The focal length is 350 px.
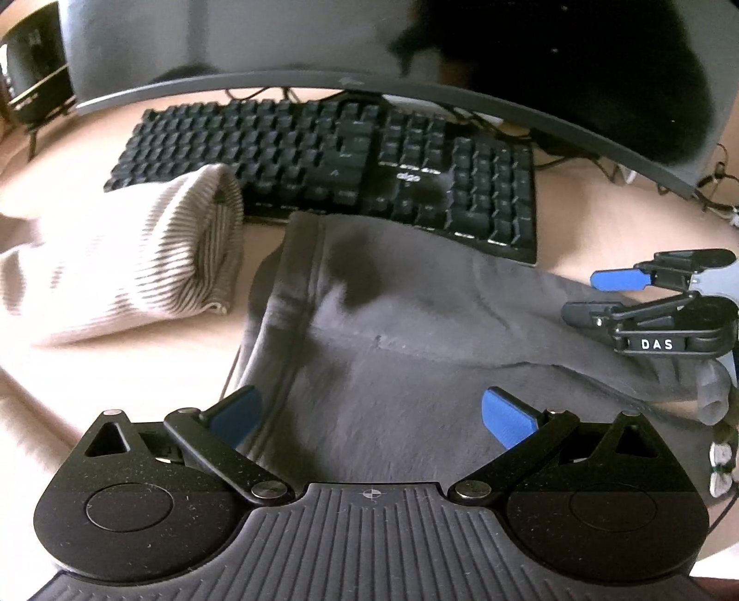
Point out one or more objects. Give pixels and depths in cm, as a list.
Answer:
- black keyboard [333,162]: 26.2 cm
- dark grey garment [393,333]: 21.2 cm
- light wooden desk [139,370]: 20.2 cm
- curved monitor [370,46]: 22.0 cm

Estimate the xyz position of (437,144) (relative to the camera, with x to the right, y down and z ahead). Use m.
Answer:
(0.055, -0.135, 0.266)

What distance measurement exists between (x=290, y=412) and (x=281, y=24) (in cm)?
29.4

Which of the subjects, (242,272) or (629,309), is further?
(242,272)

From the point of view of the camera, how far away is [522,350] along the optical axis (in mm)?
208

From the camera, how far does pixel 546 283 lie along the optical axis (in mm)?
252

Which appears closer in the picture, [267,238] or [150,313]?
[150,313]

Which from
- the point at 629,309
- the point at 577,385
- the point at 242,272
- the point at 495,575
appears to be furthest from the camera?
the point at 242,272

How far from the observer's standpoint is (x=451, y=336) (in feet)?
0.695

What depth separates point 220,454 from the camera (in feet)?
0.236

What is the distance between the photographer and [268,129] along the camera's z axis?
27.5 centimetres

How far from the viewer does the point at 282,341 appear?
0.205 meters

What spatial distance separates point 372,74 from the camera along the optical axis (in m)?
0.240

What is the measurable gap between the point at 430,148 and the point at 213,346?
0.752 ft

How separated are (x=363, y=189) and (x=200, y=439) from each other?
9.06 inches

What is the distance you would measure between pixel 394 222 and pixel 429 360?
0.354 ft

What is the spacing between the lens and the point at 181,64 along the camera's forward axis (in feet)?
0.774

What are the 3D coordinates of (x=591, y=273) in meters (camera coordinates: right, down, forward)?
(0.192, -0.027, 0.258)
